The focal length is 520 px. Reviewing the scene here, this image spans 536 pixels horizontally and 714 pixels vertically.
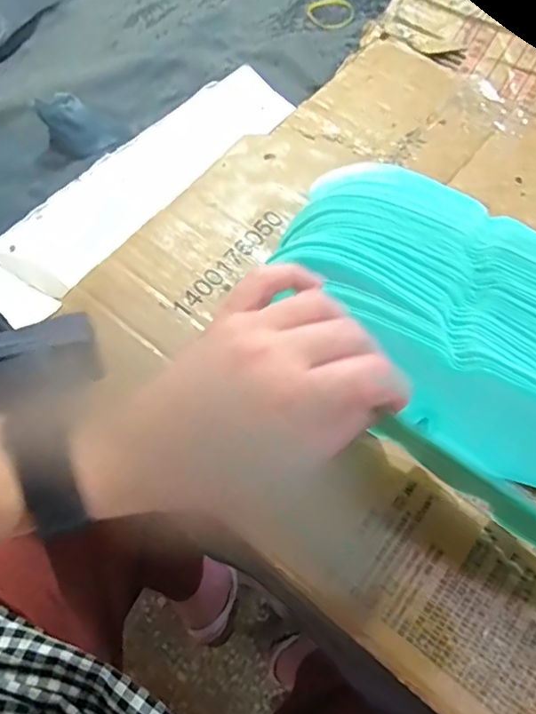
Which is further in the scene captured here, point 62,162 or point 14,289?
point 62,162

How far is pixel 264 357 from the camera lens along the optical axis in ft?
0.73

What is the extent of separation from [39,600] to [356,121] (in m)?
0.48

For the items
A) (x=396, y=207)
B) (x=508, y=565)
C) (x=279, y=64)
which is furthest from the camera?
(x=279, y=64)

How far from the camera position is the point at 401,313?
1.041 feet

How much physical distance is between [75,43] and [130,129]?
0.361 feet

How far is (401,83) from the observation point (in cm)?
46.4

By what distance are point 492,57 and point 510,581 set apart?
0.44 metres

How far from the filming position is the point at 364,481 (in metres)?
0.31

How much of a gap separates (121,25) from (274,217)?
26.3 centimetres

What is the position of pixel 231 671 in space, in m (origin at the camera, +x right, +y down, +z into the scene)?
(-0.063, 0.545, 0.892)

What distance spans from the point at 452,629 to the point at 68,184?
404 millimetres

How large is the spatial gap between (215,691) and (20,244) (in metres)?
0.83

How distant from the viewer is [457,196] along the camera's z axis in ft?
1.24

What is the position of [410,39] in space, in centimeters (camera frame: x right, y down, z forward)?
(13.2, -29.4, 49.0)

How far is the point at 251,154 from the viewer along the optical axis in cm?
41.0

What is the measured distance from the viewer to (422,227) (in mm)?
348

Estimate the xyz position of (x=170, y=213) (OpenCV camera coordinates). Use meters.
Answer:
(-0.073, -0.107, 0.393)

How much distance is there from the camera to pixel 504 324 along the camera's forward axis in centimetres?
31.5

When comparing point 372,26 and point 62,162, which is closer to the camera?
point 62,162

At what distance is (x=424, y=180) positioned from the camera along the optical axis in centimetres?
38.4

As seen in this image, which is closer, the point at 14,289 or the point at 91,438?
the point at 91,438

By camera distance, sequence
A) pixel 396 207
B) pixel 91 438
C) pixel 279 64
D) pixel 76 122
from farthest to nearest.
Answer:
pixel 279 64 > pixel 76 122 > pixel 396 207 > pixel 91 438
